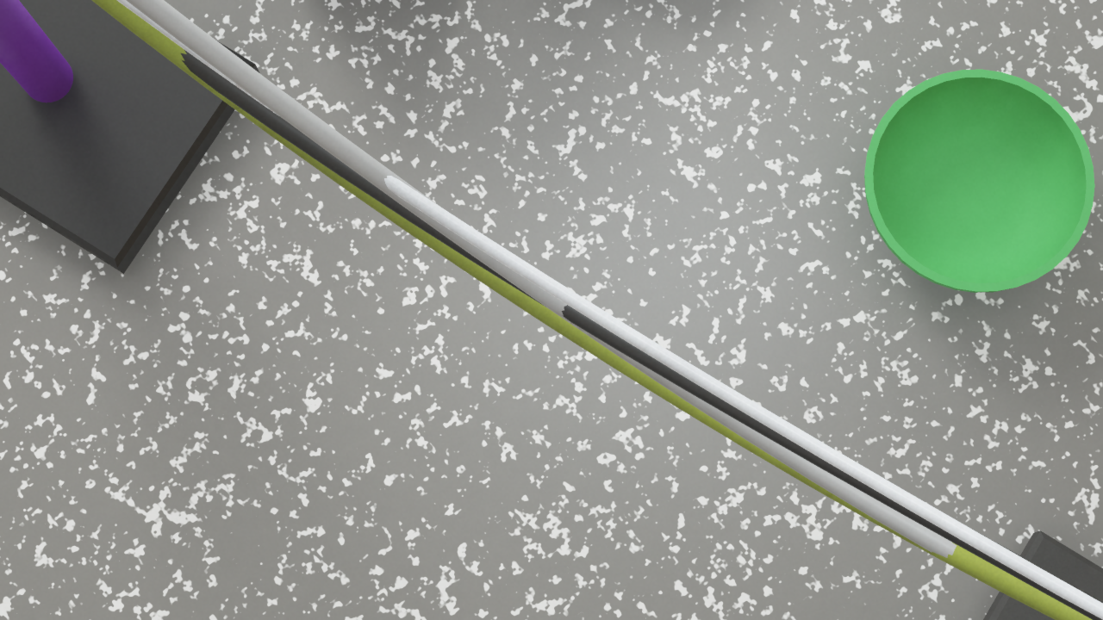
Prompt: Let me know the depth of the bowl at (x=979, y=181). Answer in m.
Response: 0.747 metres

Prompt: Let me know the depth of pixel (x=1028, y=199). Answer in m.
Response: 0.745 metres

Prompt: For this image, is pixel (x=588, y=143) less than 0.5 metres away from the camera?
Response: no

